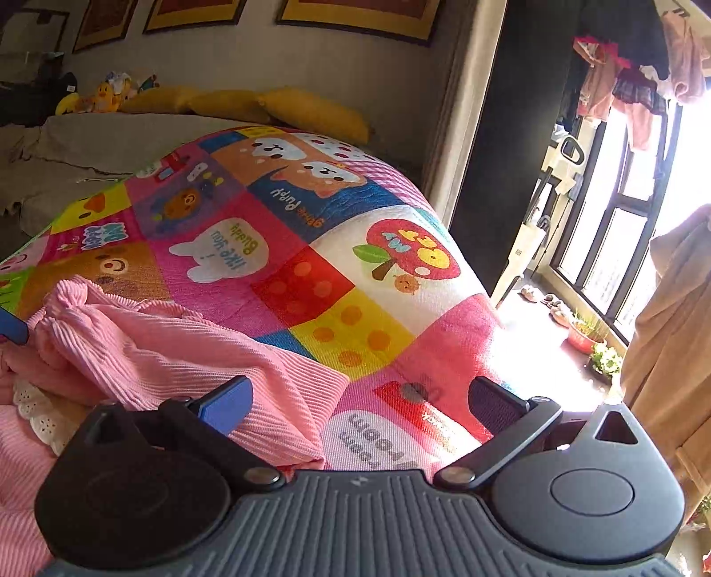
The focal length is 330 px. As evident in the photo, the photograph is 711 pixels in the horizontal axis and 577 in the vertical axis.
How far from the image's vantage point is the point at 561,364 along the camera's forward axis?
168.4 cm

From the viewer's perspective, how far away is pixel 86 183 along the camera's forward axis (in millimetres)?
852

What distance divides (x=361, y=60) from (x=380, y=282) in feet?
3.78

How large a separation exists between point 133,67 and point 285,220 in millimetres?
1764

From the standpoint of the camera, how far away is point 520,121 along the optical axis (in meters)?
0.80

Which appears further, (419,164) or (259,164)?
(419,164)

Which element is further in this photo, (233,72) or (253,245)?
(233,72)

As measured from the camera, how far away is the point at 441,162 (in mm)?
768

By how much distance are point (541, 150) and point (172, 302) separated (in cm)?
106.1

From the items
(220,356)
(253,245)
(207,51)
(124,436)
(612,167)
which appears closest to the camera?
(124,436)

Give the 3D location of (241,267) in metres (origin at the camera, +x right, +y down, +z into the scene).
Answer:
(-0.156, -0.044, 0.420)

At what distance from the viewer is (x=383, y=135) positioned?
1119 mm

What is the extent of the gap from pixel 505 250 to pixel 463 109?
497 mm

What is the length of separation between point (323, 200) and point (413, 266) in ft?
0.58

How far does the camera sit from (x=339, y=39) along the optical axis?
103.2cm

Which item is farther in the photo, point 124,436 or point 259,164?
point 259,164

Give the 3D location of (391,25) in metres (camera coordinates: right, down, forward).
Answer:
(0.127, -1.092, 0.969)

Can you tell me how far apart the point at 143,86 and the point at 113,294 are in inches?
64.03

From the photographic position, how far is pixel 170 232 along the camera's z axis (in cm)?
47.9

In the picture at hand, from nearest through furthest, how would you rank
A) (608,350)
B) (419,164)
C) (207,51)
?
(419,164) < (207,51) < (608,350)

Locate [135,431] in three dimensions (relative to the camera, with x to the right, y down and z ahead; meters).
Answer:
(-0.056, 0.033, 0.064)

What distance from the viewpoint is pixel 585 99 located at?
1.58 meters

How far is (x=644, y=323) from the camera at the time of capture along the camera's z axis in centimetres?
51.3
